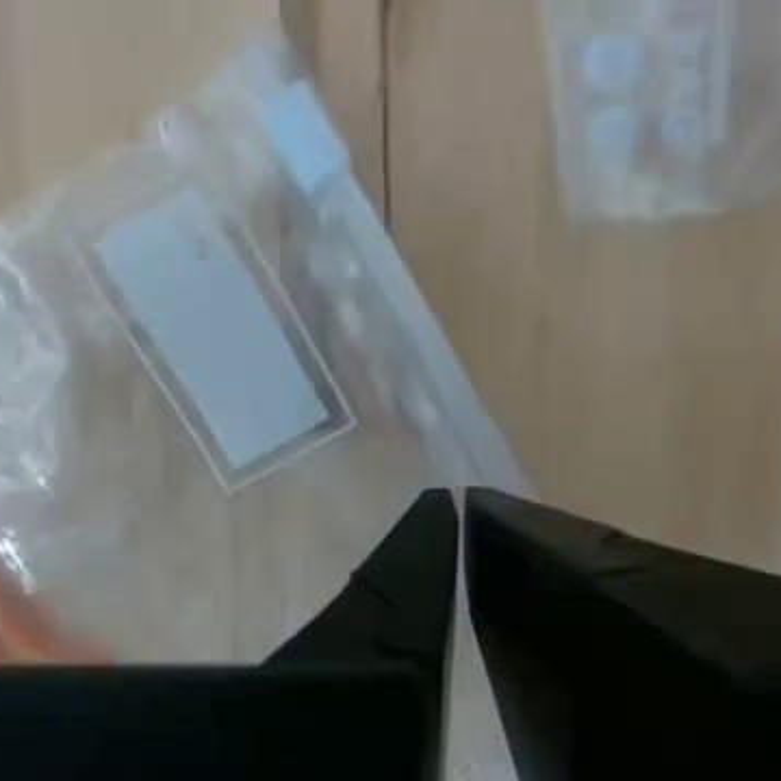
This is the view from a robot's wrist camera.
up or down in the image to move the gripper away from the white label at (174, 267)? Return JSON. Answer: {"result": "down"}
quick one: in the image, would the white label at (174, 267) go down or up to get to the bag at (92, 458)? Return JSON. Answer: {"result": "down"}
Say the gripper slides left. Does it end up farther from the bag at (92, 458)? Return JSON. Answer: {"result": false}
